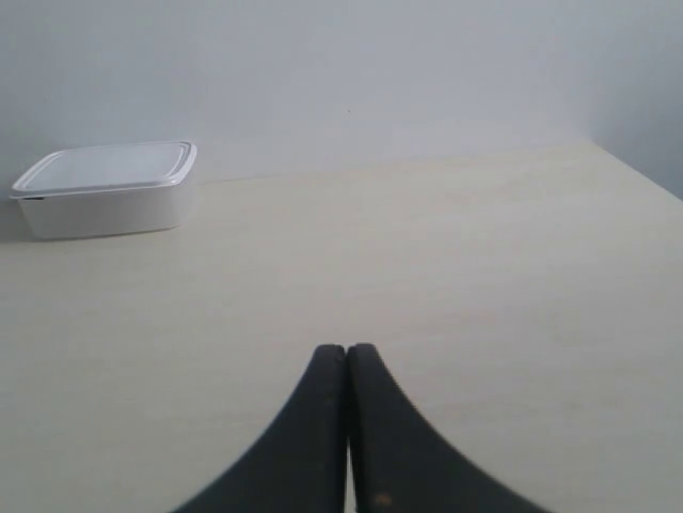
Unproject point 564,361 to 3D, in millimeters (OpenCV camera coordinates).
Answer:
(161, 90, 380)

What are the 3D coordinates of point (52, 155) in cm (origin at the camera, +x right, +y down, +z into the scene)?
(-34.7, -9.8, 64.2)

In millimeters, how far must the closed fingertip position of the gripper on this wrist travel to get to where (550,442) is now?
256

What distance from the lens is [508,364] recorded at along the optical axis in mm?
380

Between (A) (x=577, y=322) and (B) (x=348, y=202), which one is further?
(B) (x=348, y=202)

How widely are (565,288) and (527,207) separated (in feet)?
0.493

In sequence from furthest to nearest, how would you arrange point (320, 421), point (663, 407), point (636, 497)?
point (663, 407) > point (636, 497) > point (320, 421)

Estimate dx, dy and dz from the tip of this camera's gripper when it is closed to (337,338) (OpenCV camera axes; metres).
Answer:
(-0.003, 0.047, 0.295)

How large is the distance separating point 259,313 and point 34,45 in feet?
1.354

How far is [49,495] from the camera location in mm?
314

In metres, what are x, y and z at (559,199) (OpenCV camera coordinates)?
(0.248, -0.042, 0.597)

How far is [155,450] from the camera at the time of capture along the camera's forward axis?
0.337m

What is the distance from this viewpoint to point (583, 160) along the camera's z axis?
2.243 ft

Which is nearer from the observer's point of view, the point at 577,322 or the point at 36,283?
the point at 577,322

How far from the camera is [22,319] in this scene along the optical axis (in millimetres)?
465

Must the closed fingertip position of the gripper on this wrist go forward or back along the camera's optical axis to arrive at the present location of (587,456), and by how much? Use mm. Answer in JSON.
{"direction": "forward", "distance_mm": 193}

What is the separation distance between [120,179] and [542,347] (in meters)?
0.447

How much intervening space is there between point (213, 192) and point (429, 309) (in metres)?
0.347

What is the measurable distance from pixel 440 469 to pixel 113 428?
0.344m

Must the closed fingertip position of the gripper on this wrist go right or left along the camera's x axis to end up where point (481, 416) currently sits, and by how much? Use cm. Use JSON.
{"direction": "right", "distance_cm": 9.0}

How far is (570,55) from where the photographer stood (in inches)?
25.32

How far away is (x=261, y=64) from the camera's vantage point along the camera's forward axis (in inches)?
24.25

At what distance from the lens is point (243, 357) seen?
0.404 metres

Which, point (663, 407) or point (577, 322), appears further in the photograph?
point (577, 322)

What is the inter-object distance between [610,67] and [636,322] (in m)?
0.383

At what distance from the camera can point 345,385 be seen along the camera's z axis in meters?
0.097

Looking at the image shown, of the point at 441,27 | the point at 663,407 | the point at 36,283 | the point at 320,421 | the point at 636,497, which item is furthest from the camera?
the point at 441,27
